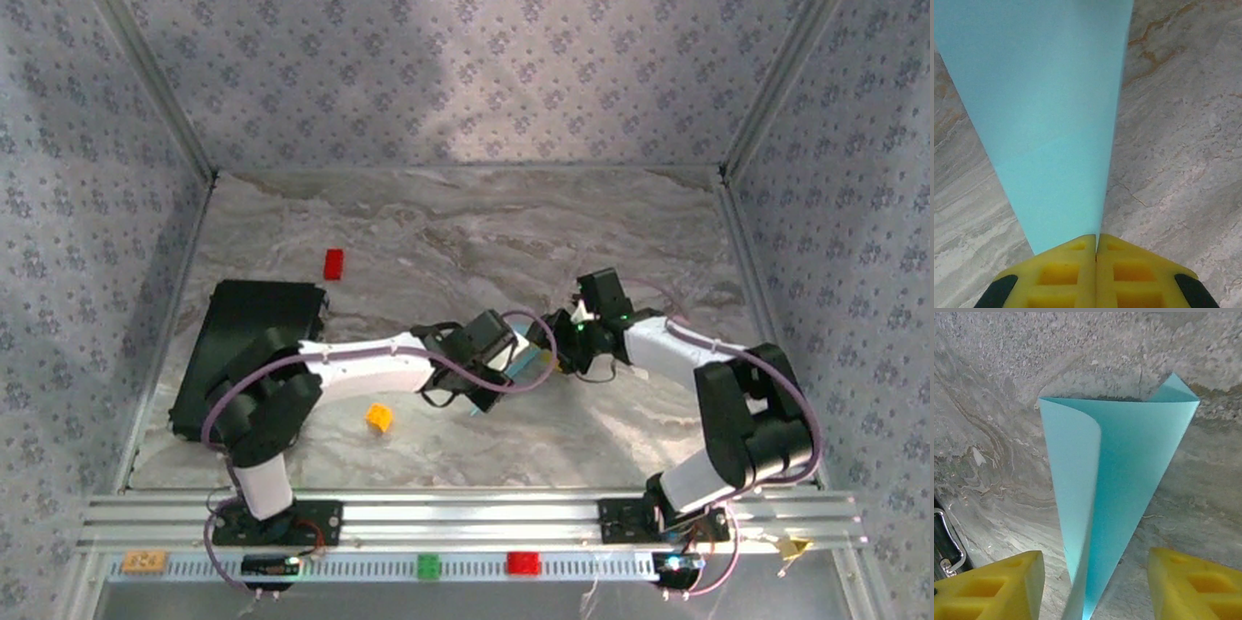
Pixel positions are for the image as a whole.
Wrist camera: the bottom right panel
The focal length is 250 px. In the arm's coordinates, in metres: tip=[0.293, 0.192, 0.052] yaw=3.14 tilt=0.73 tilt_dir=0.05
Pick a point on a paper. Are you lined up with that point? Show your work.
Paper: pixel (1124, 459)
Spot straight below the gripper: (1147, 514)
Gap right in the picture ≈ -0.011 m
Gap up in the picture ≈ 0.026 m
Picture right, in the arm's axes = (cos(yaw), sin(yaw)) = (cos(3.14), sin(3.14)) = (-1.000, 0.002)
Picture up, in the arm's axes = (-sin(yaw), cos(yaw)) = (-0.002, -1.000)
Move = gap right × picture right + gap up × picture up = -0.011 × (-1.000, 0.002) + 0.026 × (-0.002, -1.000) = (0.011, -0.026) m
Goal = tip + move = (0.293, 0.192) + (0.011, -0.026) = (0.304, 0.166) m
Distance to move = √(0.011² + (-0.026)²) = 0.028 m
Lined up (within 0.02 m)? 0.028 ≥ 0.02, so no
